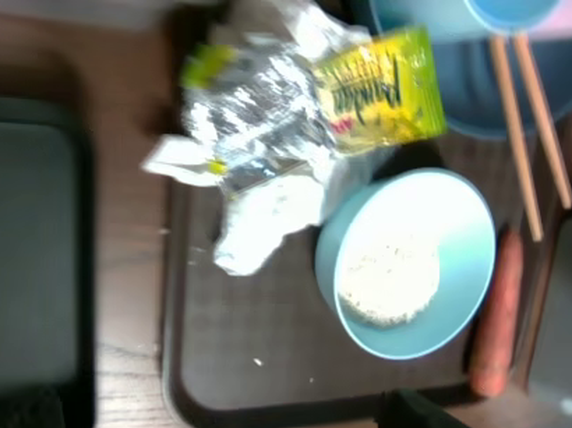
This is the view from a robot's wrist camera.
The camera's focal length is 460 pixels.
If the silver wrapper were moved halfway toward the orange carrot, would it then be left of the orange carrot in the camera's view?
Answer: Yes
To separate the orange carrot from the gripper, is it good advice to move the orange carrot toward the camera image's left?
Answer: No
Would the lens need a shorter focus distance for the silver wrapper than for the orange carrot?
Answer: Yes
